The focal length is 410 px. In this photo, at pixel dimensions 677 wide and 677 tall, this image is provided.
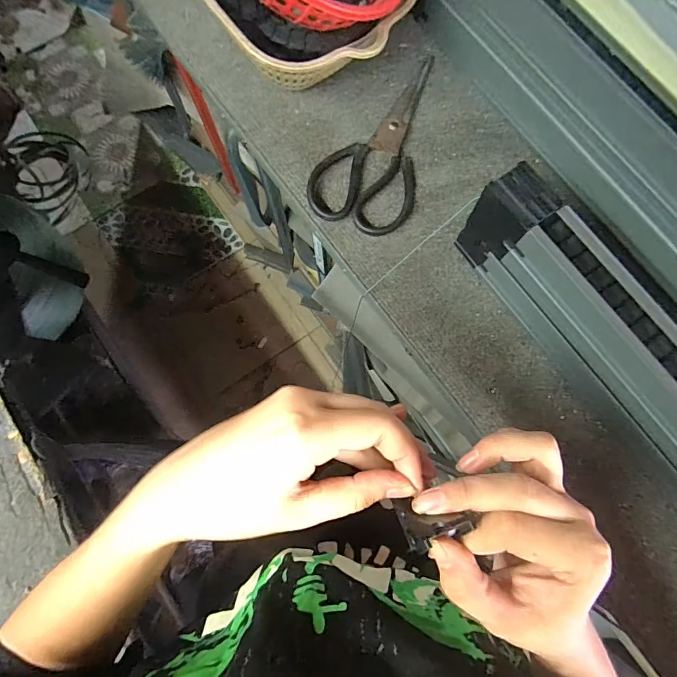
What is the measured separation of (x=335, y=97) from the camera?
0.45 meters

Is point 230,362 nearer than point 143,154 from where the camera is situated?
Yes

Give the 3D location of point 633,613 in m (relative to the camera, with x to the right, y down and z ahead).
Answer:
(0.243, 0.226, 0.339)

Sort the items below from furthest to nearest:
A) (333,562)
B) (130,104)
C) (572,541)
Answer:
(130,104), (333,562), (572,541)

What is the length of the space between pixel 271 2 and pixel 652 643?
606mm

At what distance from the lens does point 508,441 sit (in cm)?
20.8

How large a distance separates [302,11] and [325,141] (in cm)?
11.3

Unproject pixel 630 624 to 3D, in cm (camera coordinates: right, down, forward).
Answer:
(23.9, 23.5, 33.8)

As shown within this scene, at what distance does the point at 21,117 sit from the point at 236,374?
5.027 feet

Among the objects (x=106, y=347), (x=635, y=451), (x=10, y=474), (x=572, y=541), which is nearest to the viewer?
(x=572, y=541)

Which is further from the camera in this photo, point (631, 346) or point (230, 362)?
point (230, 362)

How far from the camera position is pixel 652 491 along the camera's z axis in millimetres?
347

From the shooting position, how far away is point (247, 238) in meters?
1.53

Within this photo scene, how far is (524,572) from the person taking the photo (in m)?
0.20

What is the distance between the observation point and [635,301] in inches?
11.49

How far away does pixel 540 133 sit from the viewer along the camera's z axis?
434mm

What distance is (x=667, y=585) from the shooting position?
13.34 inches

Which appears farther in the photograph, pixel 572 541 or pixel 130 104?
pixel 130 104

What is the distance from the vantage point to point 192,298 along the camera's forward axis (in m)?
1.60

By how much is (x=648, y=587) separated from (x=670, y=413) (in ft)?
0.54

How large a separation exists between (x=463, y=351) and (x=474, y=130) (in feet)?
0.80

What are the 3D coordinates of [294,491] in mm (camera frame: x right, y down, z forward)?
(-21, 74, 199)

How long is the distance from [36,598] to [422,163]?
1.549 ft
